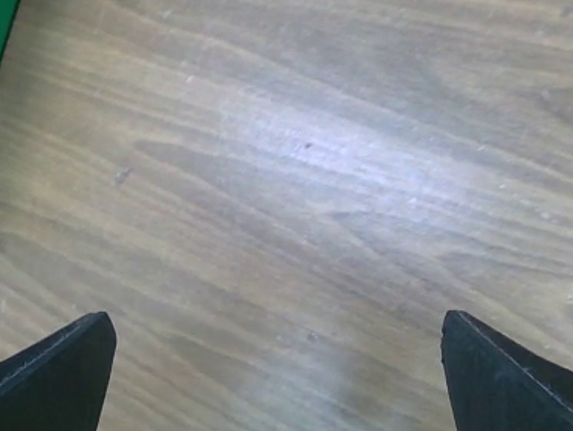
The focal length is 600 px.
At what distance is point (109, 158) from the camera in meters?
0.28

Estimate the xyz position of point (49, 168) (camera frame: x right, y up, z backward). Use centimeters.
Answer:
(-11.3, 2.2, -29.0)

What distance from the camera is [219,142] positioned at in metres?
0.26

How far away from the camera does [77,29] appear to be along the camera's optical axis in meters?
0.30

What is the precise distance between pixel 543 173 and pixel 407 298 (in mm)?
65

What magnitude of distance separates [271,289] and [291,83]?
0.278 ft

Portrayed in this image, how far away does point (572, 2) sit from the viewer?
21.4cm

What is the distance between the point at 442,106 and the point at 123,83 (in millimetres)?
146

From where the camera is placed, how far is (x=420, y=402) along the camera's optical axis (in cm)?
21.3

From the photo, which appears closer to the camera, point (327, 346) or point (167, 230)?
point (327, 346)

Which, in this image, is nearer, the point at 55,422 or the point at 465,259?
the point at 55,422

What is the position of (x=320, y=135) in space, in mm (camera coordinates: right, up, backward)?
(14, 32, -242)

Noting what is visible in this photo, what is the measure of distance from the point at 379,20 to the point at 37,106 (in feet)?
0.56

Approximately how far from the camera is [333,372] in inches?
8.92

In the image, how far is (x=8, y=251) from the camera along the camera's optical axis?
29.4 centimetres

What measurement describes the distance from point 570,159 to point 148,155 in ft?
0.57

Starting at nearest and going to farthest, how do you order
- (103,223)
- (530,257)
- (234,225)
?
(530,257) < (234,225) < (103,223)

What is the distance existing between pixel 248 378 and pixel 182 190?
8.5 cm

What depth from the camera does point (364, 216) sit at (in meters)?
0.23

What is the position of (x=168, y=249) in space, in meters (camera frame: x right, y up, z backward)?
(-0.051, -0.015, -0.261)

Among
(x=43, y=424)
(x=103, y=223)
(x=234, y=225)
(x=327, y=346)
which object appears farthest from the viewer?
(x=103, y=223)

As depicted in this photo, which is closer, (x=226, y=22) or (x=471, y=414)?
(x=471, y=414)

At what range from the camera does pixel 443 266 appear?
21.7cm
